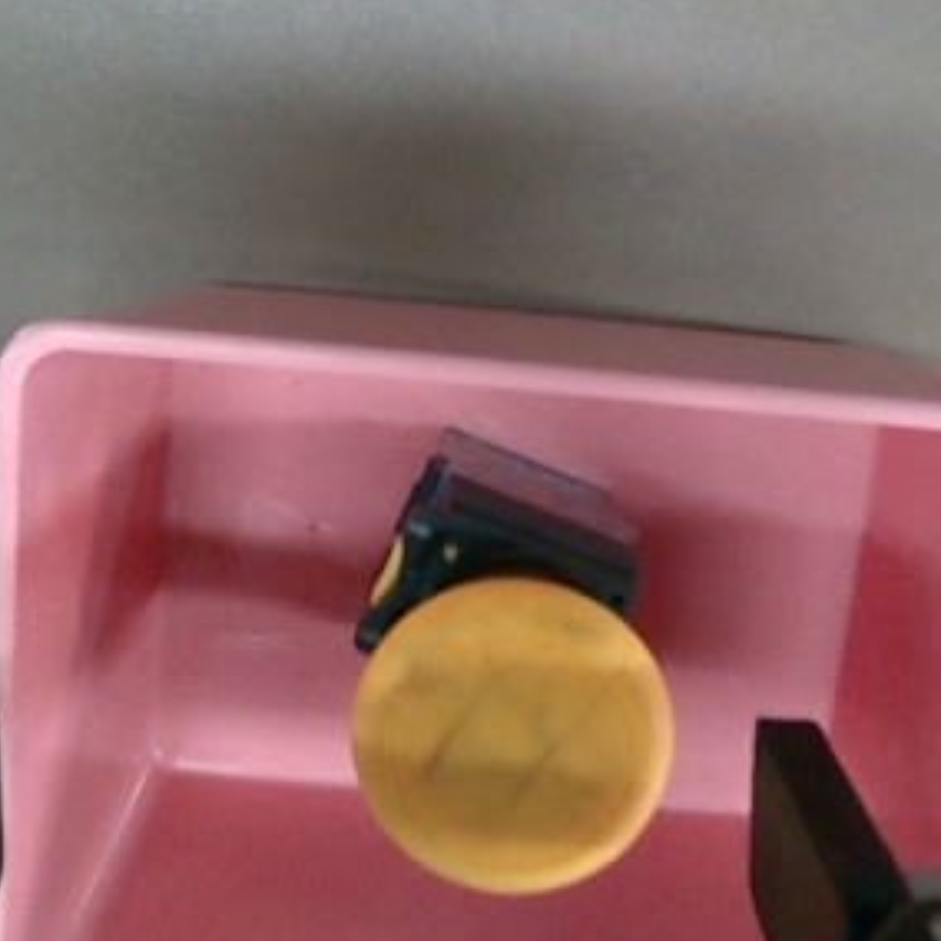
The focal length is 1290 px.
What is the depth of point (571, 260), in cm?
22.5
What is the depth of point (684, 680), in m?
0.239
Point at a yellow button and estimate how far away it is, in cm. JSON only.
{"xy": [511, 710], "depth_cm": 15.0}
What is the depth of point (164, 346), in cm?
15.4
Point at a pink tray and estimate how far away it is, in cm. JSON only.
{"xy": [886, 551], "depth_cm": 22.7}
